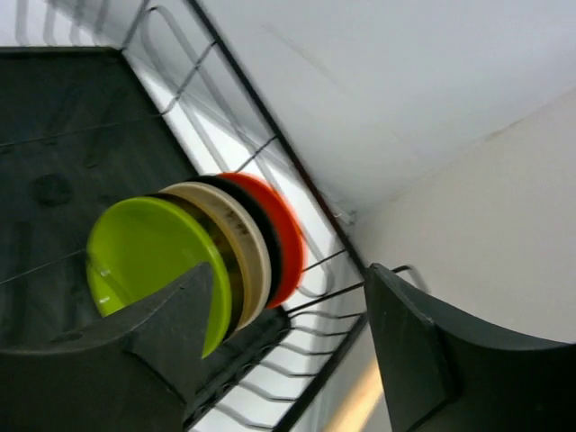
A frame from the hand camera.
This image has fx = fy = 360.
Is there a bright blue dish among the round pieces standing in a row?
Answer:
No, none is blue.
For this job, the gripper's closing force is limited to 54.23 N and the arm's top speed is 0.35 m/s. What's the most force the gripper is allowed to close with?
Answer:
The gripper's closing force is limited to 54.23 N.
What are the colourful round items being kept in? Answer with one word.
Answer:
Rack
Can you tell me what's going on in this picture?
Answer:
A gripper's two dark fingers reach toward a wire rack with a dark tray, where round green, beige, black and orange-red dishes stand on edge in a row.
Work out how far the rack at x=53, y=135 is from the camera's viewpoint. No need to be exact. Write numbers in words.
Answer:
thirty-seven centimetres
